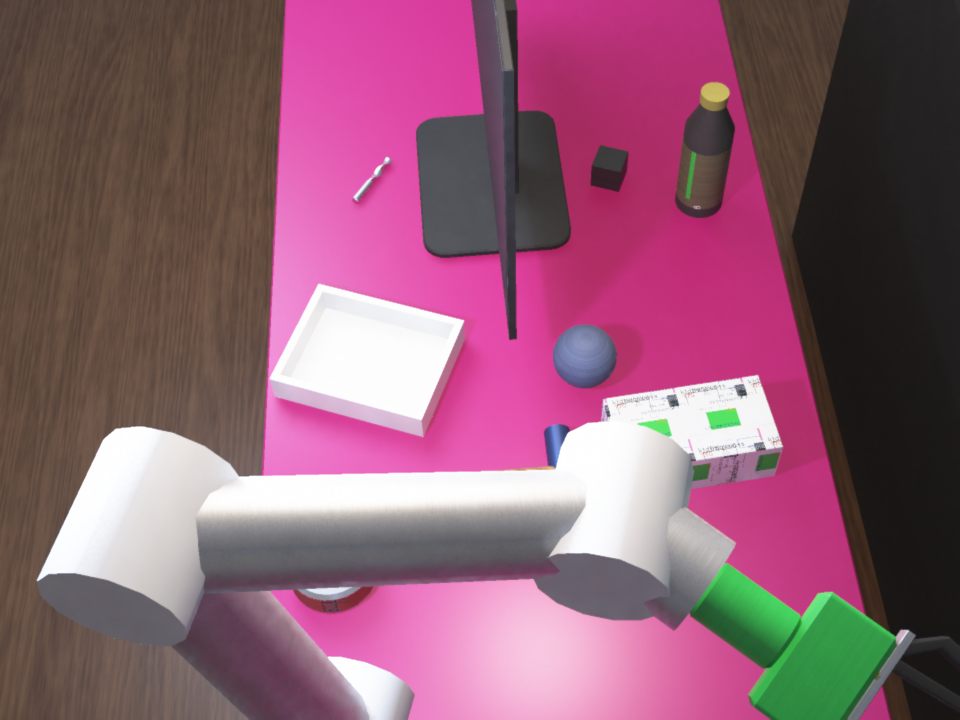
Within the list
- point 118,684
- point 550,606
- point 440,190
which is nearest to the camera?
point 550,606

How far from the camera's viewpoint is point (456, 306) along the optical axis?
1.471 m

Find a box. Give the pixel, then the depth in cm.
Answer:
(710,427), 130.3 cm

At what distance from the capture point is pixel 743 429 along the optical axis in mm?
1301

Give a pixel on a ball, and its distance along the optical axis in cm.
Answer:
[584, 356], 135.3 cm

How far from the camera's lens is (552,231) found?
4.979 feet

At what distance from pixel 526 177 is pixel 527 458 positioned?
1.248ft

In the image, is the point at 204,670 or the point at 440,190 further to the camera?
the point at 440,190

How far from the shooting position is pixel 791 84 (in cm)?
263.6

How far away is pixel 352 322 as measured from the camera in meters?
1.459

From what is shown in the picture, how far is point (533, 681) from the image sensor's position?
121.7cm

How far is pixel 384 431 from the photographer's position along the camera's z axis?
4.524 ft

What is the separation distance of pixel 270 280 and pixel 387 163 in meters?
0.843

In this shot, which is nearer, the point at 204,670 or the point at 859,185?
the point at 204,670

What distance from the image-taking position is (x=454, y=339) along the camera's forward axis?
1.404m

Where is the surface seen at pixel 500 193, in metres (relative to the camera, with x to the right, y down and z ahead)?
(0.019, -0.158, 1.260)

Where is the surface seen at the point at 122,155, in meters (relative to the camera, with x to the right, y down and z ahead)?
(-0.693, -0.396, 2.576)

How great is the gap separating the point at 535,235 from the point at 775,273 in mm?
272

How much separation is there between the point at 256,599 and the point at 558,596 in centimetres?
19.1
